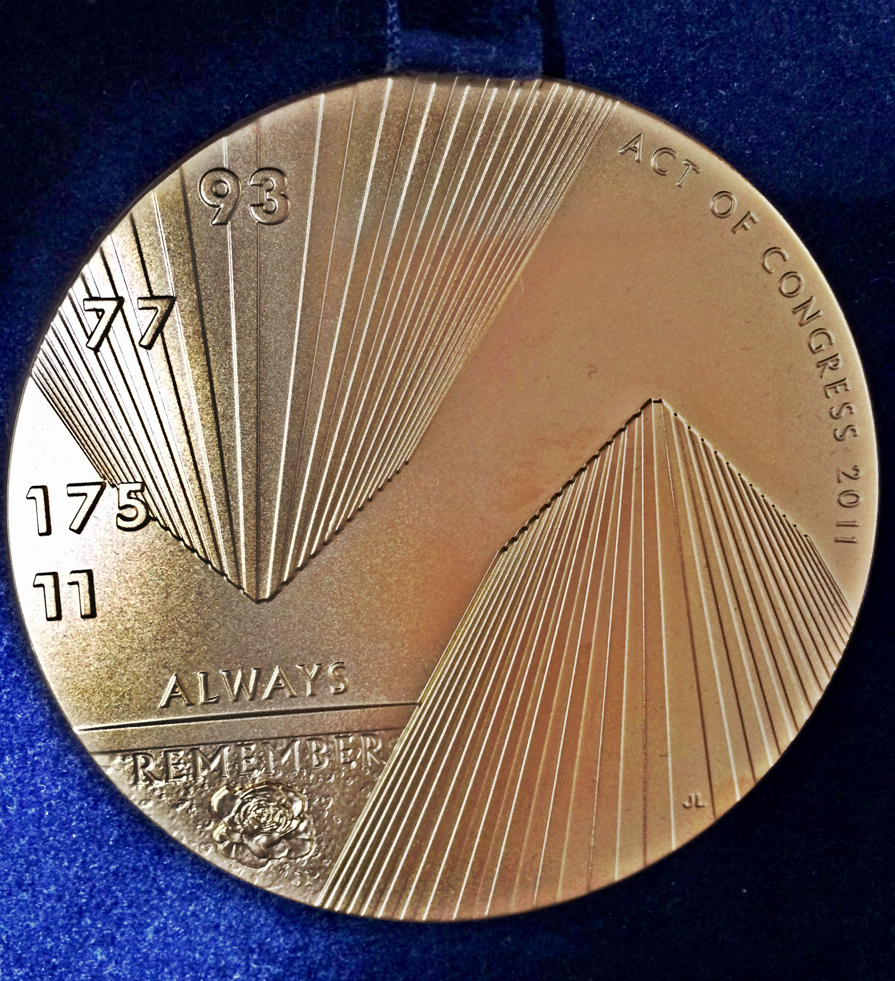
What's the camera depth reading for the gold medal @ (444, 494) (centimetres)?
around 10.5 cm
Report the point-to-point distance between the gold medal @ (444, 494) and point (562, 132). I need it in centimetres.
around 3.3 cm
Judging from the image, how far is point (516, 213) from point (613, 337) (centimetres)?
around 1.4 cm
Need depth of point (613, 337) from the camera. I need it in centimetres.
around 10.5 cm
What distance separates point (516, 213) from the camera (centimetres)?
around 10.4 cm
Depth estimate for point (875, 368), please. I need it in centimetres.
around 11.5 cm
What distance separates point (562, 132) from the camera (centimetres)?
around 10.4 cm
